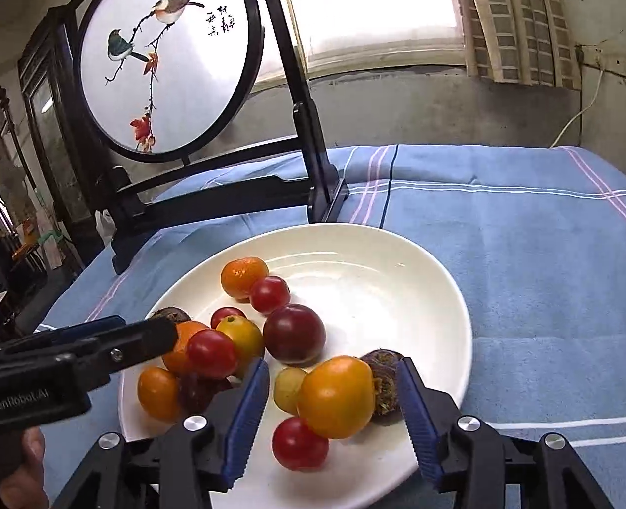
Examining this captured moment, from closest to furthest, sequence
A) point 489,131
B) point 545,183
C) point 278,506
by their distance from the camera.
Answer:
1. point 278,506
2. point 545,183
3. point 489,131

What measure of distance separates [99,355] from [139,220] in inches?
16.32

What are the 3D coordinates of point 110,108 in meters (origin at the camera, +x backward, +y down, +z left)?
(-0.323, -0.212, 0.284)

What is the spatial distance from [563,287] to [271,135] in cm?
104.9

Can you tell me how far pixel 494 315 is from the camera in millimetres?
192

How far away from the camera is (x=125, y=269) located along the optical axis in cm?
43.0

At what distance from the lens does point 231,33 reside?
0.254 metres

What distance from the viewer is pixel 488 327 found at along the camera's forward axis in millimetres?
187

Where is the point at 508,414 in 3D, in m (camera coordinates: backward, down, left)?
(-0.131, 0.089, -0.111)

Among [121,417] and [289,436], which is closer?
[289,436]

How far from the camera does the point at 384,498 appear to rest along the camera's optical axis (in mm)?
116

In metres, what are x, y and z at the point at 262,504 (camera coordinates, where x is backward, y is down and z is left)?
(-0.115, 0.125, 0.029)

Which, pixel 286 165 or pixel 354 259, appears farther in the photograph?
pixel 286 165

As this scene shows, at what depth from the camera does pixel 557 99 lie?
0.624 meters

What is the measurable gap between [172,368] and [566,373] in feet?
0.864

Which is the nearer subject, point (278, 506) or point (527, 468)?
point (527, 468)

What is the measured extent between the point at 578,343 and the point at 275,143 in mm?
333

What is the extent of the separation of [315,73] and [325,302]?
90.4 cm

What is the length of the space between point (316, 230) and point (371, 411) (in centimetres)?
18.7

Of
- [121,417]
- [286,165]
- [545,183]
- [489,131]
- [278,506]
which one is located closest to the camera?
[278,506]

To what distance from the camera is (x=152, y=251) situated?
418mm

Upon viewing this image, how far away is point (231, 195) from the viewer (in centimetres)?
37.7

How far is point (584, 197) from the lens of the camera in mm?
270
